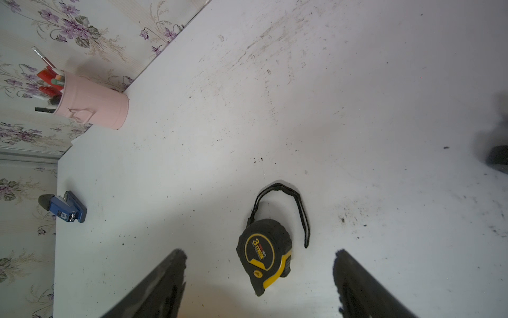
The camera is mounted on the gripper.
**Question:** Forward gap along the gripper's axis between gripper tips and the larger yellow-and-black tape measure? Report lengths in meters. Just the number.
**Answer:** 0.076

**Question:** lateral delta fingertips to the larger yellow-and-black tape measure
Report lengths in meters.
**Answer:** right by 0.010

